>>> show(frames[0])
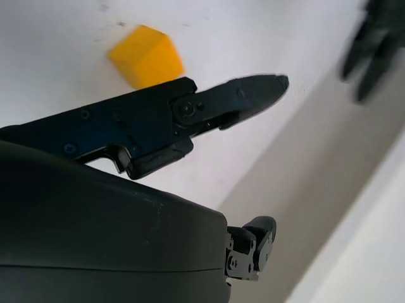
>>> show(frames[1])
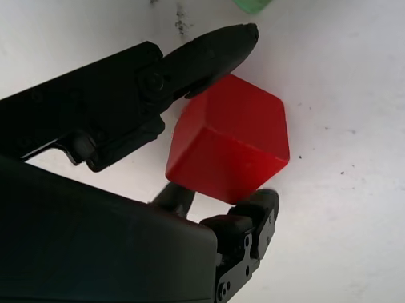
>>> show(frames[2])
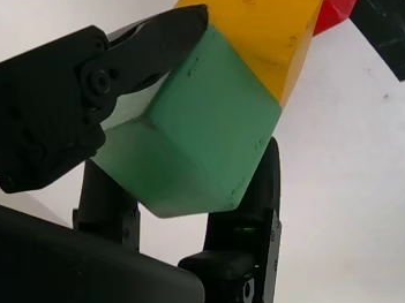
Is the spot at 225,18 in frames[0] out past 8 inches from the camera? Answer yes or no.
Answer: yes
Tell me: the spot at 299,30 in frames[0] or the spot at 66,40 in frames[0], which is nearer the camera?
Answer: spot at 66,40 in frames[0]
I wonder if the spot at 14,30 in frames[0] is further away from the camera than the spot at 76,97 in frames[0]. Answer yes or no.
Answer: no
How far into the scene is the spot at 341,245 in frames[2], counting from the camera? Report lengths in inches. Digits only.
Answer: 16.5
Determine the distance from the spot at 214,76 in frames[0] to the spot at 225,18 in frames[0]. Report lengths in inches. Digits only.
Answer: 3.5
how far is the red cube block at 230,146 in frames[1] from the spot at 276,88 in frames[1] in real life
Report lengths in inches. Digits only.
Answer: 2.1
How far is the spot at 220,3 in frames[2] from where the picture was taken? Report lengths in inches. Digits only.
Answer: 6.8
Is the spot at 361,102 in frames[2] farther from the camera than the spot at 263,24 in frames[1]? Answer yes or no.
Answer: yes
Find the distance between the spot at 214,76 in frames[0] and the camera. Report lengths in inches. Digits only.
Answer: 16.2
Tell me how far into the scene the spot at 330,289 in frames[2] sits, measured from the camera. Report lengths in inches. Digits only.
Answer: 19.5
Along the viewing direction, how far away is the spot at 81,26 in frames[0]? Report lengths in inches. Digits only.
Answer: 9.0
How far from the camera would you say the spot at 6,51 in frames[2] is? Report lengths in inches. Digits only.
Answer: 15.8
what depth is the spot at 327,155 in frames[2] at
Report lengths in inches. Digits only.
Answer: 13.2
